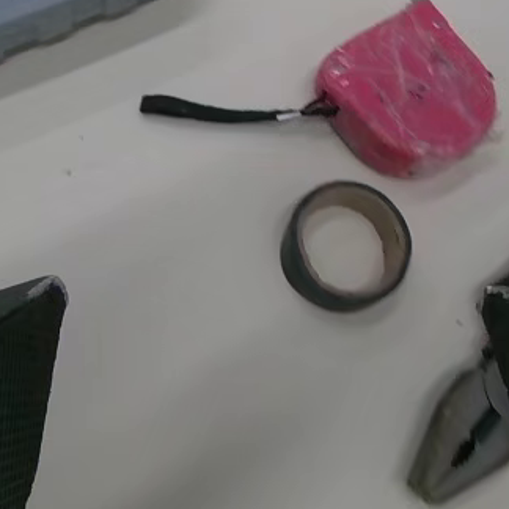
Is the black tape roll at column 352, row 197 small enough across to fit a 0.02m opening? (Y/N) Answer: N
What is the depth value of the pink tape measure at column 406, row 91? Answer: 0.211m
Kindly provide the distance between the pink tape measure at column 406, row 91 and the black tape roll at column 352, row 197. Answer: 0.042m
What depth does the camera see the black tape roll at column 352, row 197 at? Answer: 0.205m
